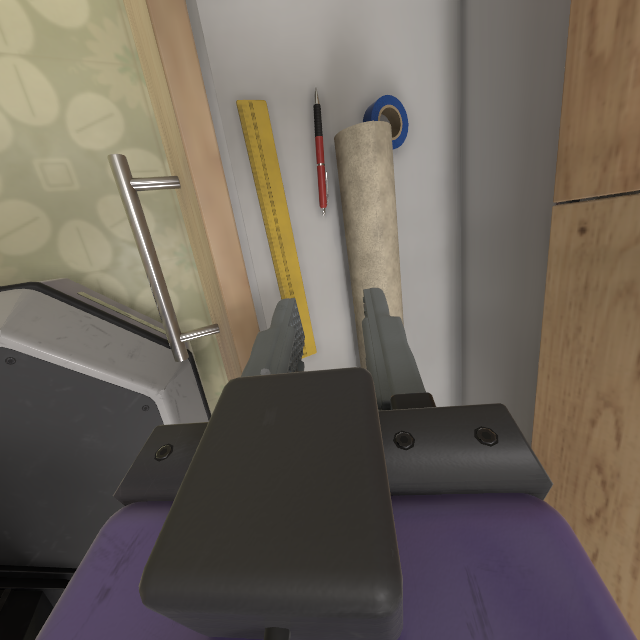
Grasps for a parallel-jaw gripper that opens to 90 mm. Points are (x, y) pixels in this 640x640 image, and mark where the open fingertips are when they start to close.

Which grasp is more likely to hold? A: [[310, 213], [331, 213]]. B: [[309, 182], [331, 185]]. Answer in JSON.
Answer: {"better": "B", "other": "slips"}

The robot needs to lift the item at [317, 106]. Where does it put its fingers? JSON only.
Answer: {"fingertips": [[307, 153], [329, 156]]}

